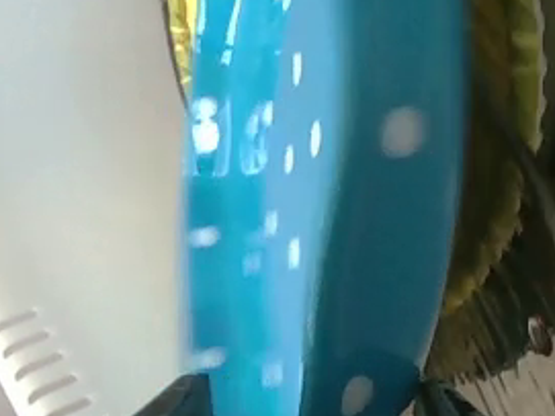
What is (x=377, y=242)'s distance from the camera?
115 mm

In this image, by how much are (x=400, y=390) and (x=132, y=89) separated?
0.748 ft

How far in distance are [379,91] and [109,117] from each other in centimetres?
23.1

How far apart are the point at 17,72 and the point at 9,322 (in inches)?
3.68

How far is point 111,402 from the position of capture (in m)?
0.276

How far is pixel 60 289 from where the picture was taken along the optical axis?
310 mm

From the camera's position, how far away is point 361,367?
12.0 cm

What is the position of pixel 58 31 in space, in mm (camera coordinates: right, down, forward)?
(-81, -65, 311)

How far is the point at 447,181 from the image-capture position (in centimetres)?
11.8

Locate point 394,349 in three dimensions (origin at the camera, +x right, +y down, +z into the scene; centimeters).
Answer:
(1.8, 2.2, 12.2)

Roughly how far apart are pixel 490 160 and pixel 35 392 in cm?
19.5

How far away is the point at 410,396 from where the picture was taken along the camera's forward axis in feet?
0.426

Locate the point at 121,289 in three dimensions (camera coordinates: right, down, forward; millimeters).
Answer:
(-60, 32, 312)

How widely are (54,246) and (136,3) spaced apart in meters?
0.098

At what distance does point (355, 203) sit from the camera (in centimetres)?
11.3

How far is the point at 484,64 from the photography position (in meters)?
0.148

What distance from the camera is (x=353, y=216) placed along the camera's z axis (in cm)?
11.3
